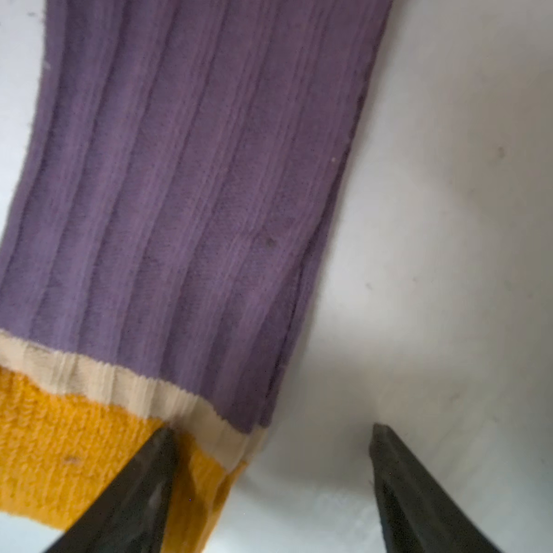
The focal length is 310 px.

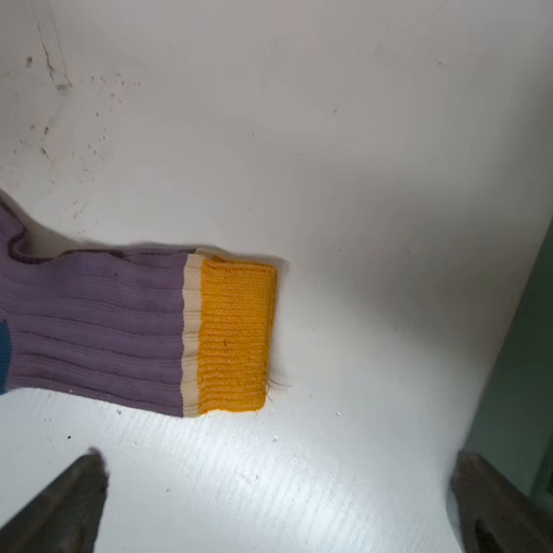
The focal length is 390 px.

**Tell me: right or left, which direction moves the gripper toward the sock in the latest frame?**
left

